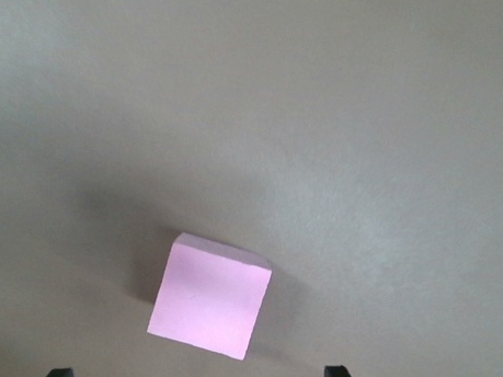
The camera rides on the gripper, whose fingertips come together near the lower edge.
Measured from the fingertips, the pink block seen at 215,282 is 97mm away.
